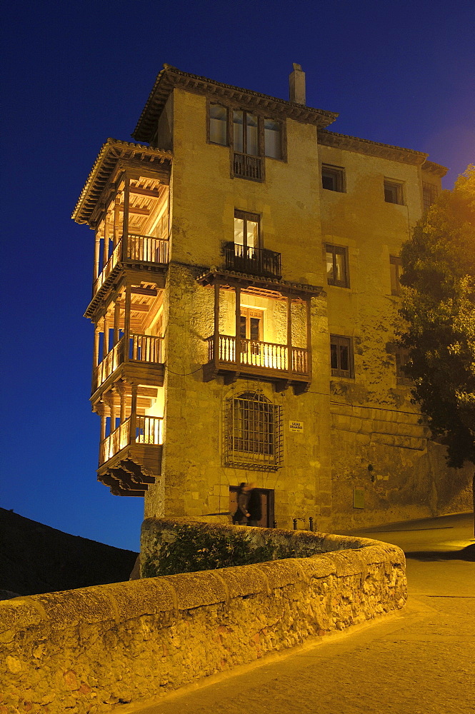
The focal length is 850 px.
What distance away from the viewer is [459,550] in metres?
18.7

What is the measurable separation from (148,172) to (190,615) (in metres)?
21.1

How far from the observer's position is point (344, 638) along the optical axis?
365 inches

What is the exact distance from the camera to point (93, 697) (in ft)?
21.3

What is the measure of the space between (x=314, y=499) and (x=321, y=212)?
34.1 feet

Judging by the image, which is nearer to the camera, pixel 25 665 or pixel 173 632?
pixel 25 665

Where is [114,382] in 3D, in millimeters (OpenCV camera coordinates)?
(-3700, 764, 25656)

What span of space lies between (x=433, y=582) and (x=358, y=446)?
48.1 feet

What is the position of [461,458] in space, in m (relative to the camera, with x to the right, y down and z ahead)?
(5.76, 2.60, 21.95)

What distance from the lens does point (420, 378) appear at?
70.7 ft

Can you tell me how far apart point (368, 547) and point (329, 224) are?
2089 cm

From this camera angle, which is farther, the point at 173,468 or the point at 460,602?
the point at 173,468

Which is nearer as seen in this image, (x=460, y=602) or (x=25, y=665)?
(x=25, y=665)

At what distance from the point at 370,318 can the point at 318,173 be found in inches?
213

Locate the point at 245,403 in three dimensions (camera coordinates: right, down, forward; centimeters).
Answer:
(24, 141, 2561)

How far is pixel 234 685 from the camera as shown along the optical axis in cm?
741

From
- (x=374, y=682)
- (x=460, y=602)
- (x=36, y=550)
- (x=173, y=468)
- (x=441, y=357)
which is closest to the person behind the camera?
(x=374, y=682)

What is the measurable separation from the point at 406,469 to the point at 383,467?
0.89 metres

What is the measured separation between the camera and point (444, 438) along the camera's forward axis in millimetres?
22406

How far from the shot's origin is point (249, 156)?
92.5ft

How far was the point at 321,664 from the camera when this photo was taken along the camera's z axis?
8023 mm

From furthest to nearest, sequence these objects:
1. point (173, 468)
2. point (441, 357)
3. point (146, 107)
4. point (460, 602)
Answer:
1. point (146, 107)
2. point (173, 468)
3. point (441, 357)
4. point (460, 602)

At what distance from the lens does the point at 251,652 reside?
808cm
